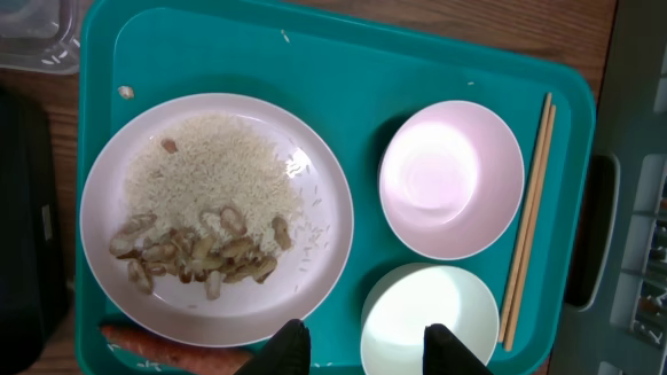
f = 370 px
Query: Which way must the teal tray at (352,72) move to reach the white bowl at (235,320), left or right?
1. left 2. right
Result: 1. left
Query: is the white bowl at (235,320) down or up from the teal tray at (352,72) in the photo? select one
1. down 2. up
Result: 1. down
